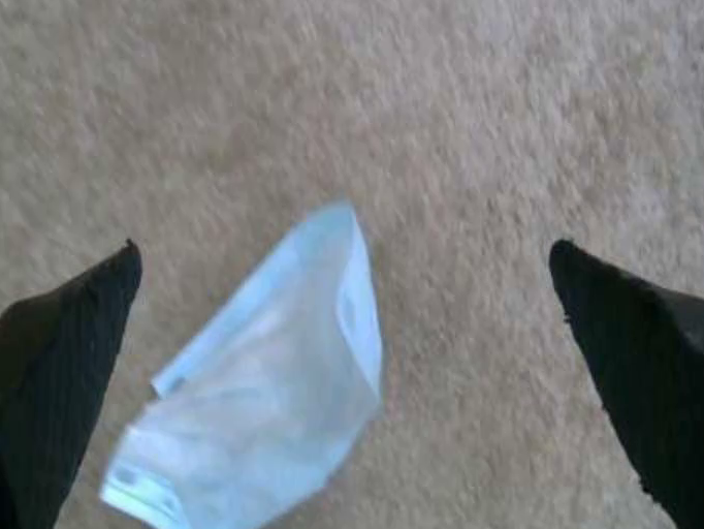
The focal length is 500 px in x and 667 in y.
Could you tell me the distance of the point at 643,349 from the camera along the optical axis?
0.097 meters

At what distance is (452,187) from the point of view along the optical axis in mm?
242

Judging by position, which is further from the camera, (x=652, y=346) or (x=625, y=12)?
(x=625, y=12)

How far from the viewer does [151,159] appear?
21.7 centimetres

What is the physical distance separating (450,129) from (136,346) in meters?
0.163

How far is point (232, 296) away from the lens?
0.721ft

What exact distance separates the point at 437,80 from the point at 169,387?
0.164 meters

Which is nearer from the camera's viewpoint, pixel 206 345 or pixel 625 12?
pixel 206 345

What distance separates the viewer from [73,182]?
0.690 feet

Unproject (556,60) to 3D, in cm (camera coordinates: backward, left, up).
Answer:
(-26.1, -10.2, 7.7)

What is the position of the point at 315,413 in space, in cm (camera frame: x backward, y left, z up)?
(-20.5, 1.5, -4.6)

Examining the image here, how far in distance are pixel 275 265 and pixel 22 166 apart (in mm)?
115

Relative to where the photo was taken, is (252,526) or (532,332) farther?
(532,332)

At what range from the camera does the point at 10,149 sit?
0.206 metres

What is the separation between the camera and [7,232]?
203 mm

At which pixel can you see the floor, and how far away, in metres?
(120, 47), 0.219 metres

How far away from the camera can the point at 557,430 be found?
22.1cm

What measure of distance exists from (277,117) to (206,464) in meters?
0.118
